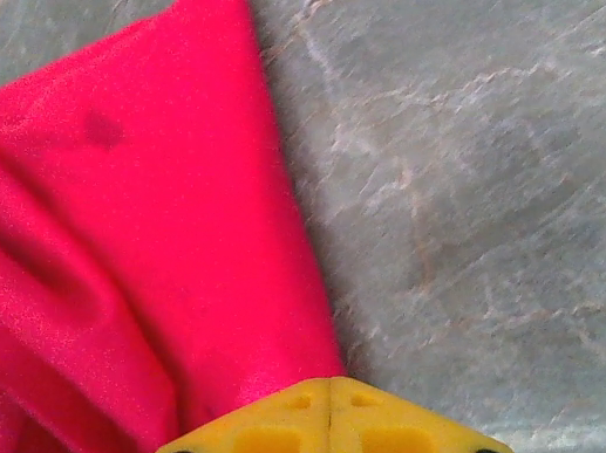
What's the z-distance of the surface at (x=532, y=77) from the camera? Answer: The surface at (x=532, y=77) sits 120 mm from the camera.
What's the z-distance of the surface at (x=43, y=315) from the camera? Answer: The surface at (x=43, y=315) sits 159 mm from the camera.
What's the z-distance of the surface at (x=456, y=365) from the camera? Answer: The surface at (x=456, y=365) sits 141 mm from the camera.
